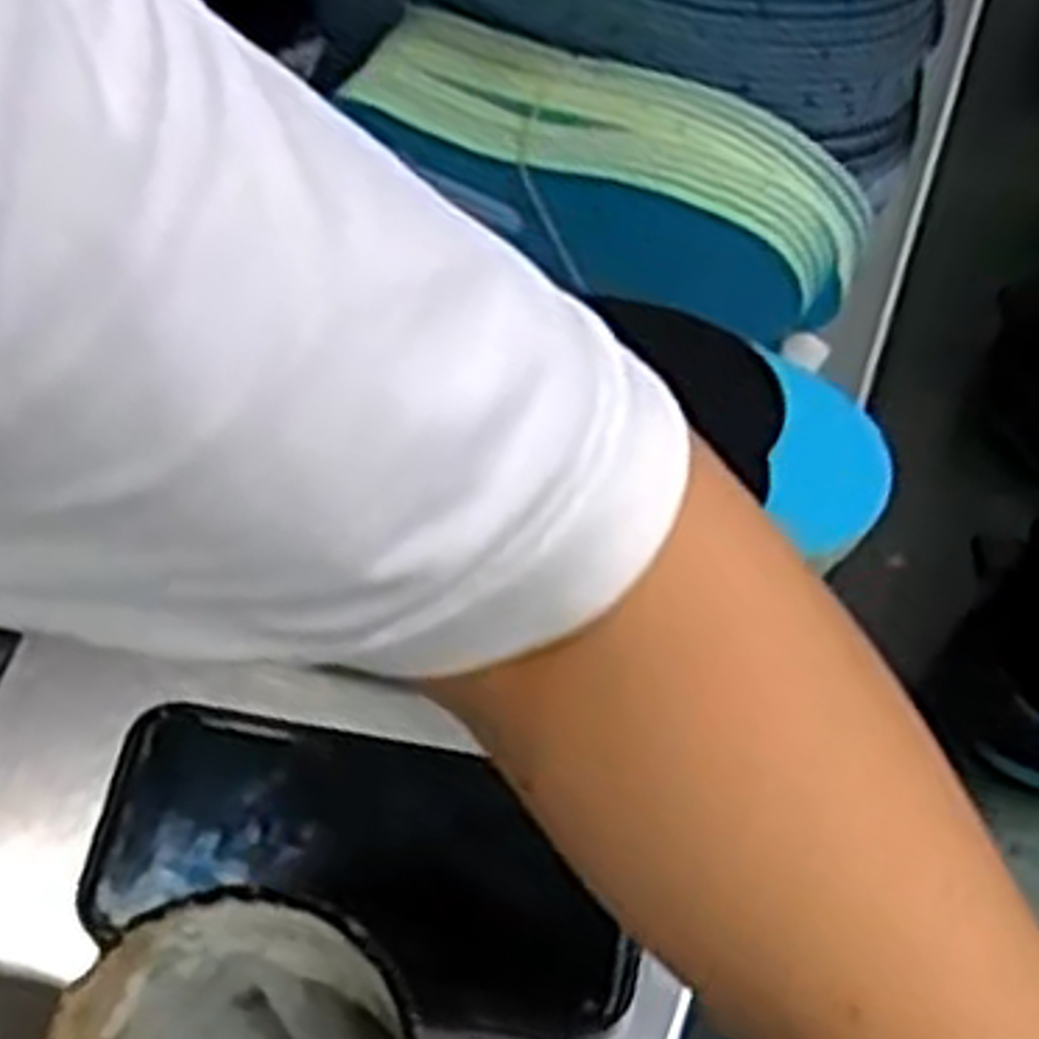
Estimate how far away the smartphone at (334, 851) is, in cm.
51.4
